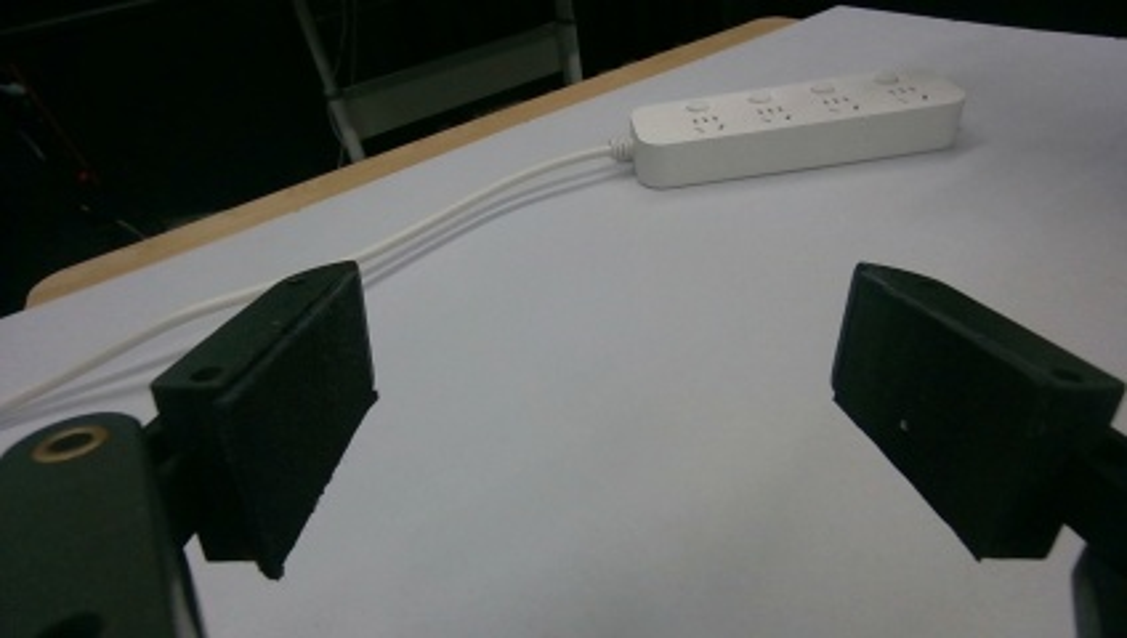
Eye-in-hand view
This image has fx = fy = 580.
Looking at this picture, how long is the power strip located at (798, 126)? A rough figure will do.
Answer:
20 cm.
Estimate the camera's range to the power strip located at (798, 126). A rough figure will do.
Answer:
35 cm.
